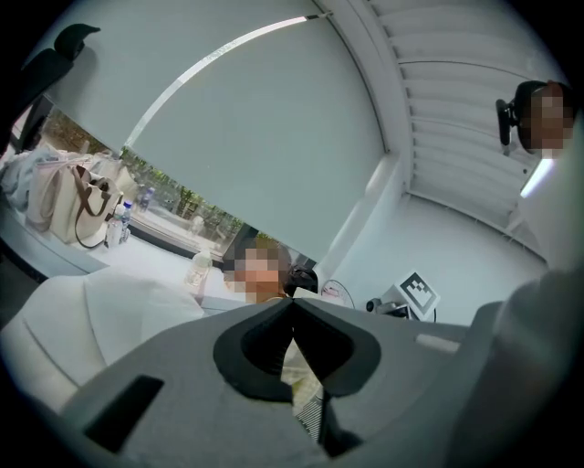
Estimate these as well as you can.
depth check: the point at (316, 271) vs the point at (321, 219), which is farther It would be the point at (316, 271).
Relative to the camera, is the point at (217, 304) farther off than the point at (393, 162)? True or false? False.
Range to the point at (411, 301)? Close to 138 millimetres.
Please tell me whether the point at (382, 303) or the point at (180, 292) is farther from the camera. The point at (180, 292) is the more distant one.
What's the distance between the point at (316, 271) and the point at (321, 219)? ~631 millimetres
Estimate the real-world distance between the point at (382, 303) and the point at (180, 292). Just about 668 millimetres.
From the point at (411, 301), how far is the point at (393, 162)? Somewhere around 2076 millimetres.
